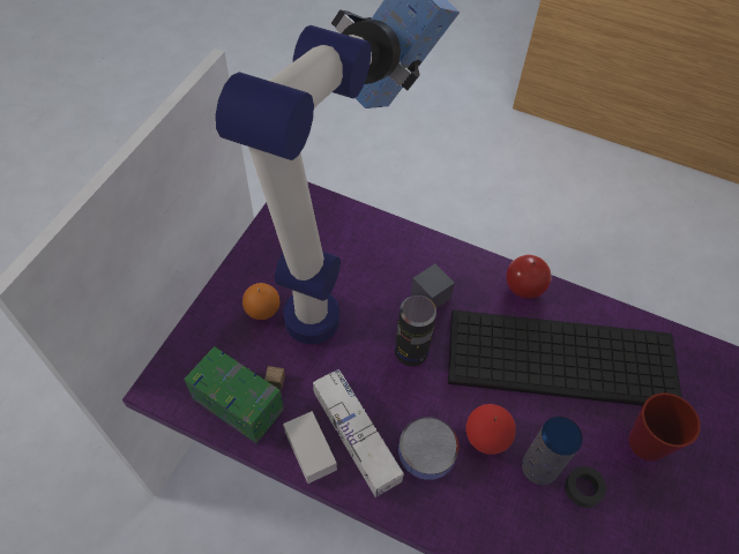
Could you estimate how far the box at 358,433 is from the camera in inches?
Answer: 39.1 in
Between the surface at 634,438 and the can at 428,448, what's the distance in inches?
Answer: 11.8 in
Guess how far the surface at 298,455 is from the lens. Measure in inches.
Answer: 38.6 in
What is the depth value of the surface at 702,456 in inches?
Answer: 40.5 in
